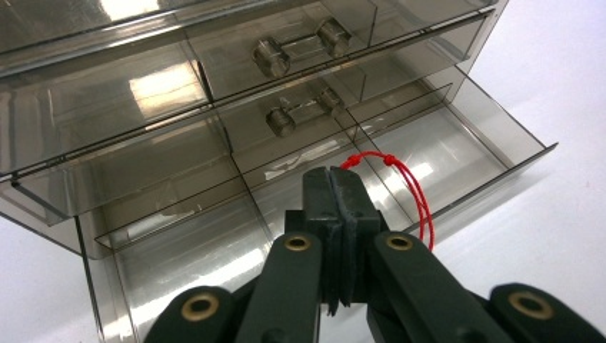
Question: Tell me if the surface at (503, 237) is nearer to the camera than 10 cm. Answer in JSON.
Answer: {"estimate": false}

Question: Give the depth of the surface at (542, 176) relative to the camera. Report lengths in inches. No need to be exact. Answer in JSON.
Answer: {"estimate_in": 7}

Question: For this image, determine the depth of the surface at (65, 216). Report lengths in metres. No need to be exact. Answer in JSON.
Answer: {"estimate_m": 0.12}

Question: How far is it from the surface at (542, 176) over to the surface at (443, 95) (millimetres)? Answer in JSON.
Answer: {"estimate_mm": 77}

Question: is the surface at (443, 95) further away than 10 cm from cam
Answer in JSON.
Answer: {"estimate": true}

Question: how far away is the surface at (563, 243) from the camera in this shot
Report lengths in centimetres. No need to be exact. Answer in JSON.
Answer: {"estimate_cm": 16}

